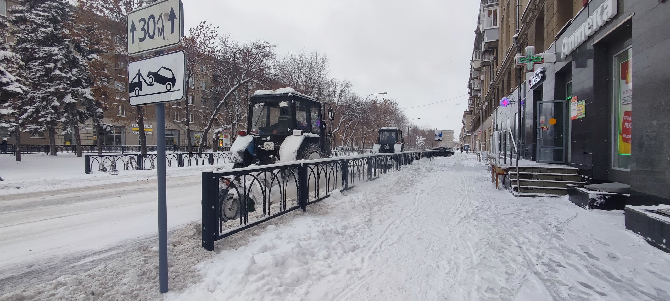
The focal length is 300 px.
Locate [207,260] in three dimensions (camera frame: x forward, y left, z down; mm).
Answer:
(3410, 1440, 1248)

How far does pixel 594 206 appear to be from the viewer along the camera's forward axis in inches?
241

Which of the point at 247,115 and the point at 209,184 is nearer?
the point at 209,184

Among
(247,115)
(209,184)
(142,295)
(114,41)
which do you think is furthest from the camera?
(114,41)

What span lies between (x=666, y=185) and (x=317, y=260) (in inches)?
235

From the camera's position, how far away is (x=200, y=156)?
70.9ft

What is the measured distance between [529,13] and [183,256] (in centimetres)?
1702

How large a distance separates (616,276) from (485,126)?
118ft

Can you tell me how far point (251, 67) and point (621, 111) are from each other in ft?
69.3

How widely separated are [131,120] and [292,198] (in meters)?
33.4

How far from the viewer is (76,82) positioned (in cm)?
2378

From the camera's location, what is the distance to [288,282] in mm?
3096

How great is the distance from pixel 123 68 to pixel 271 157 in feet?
73.7

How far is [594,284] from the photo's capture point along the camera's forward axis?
10.6ft

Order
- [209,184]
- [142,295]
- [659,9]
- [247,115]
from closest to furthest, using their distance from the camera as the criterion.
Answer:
[142,295]
[209,184]
[659,9]
[247,115]

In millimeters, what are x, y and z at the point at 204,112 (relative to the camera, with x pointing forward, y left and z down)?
(33656, 14595, -4214)

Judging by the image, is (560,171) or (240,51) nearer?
(560,171)

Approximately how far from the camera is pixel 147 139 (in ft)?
141

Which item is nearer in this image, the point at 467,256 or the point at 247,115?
the point at 467,256

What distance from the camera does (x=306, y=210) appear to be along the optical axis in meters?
5.79

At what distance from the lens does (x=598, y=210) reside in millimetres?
6082

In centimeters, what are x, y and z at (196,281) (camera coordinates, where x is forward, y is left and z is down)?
(305, 140, 132)

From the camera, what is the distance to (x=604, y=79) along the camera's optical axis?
748 cm
